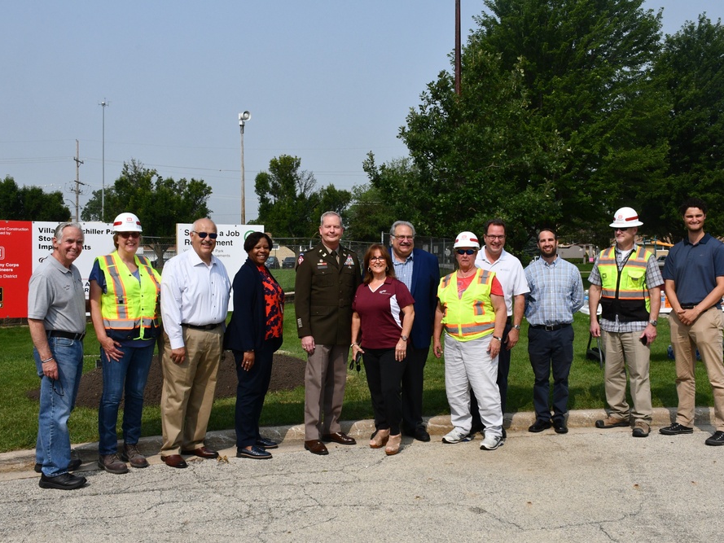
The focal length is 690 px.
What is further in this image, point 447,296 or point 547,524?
point 447,296

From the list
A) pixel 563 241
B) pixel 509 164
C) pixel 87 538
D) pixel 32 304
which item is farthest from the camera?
pixel 563 241

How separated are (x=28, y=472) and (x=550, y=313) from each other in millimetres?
4690

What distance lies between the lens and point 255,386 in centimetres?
588

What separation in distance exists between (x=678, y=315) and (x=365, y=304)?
2.92m

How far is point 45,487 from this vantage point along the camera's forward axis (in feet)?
16.4

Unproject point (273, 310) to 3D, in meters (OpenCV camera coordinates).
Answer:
(-0.76, 0.34, 5.92)

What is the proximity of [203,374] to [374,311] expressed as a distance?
1.53 meters

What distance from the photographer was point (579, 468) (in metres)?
5.35

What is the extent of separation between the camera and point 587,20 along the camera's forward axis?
2679 centimetres

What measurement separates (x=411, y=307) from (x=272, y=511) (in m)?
2.23

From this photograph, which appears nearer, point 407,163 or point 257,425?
point 257,425

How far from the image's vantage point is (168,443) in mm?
5579

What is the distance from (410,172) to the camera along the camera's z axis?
16461mm

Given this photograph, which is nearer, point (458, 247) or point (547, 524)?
point (547, 524)

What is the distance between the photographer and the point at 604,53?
2791cm

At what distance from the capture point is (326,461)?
5673 mm

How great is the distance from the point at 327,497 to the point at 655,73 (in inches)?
1210

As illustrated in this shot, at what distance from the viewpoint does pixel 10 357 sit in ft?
37.1

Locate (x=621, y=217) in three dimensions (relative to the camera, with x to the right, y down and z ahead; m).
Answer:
(2.50, -0.52, 6.55)

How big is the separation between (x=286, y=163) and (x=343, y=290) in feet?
154

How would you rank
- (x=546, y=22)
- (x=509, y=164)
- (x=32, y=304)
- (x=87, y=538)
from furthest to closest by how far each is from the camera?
(x=546, y=22) → (x=509, y=164) → (x=32, y=304) → (x=87, y=538)

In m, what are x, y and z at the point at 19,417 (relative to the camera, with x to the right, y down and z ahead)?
(-3.33, 1.42, 6.77)
